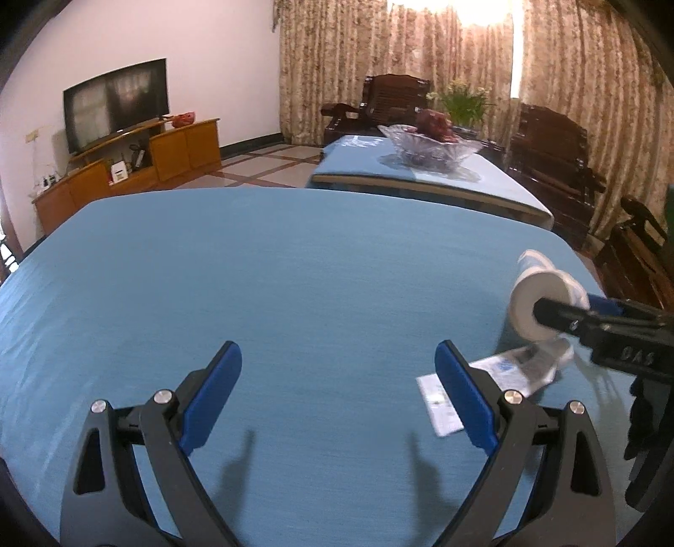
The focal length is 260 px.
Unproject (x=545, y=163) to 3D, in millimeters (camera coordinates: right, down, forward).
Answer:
(1796, -974, 1561)

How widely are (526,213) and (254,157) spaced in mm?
3011

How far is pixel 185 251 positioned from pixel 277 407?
233mm

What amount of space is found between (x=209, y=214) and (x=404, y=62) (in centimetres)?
282.2

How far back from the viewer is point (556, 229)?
1.436 metres

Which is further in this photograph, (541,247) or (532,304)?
(541,247)

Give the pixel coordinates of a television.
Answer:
(115,103)

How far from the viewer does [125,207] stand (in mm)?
425

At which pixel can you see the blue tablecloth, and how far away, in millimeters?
(294, 274), 253 millimeters

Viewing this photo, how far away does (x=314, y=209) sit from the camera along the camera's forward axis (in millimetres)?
368

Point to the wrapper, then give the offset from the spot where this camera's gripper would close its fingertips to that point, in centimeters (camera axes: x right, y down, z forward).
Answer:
[522,368], offset (14.3, 3.8, 2.5)

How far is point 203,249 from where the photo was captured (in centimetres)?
28.5

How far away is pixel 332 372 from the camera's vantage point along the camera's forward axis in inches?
6.73

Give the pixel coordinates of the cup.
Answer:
(524, 309)

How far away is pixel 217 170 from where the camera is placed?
94.87 inches

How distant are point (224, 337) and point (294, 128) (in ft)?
12.391

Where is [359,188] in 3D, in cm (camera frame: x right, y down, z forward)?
(4.1, -18.2, 52.1)

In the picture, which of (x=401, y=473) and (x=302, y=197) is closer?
(x=401, y=473)

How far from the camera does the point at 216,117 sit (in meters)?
2.426

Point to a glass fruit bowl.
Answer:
[429,145]

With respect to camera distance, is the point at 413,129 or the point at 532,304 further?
the point at 413,129

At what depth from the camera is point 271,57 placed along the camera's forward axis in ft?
8.441

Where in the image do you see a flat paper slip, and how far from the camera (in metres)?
(438,406), 0.147 metres
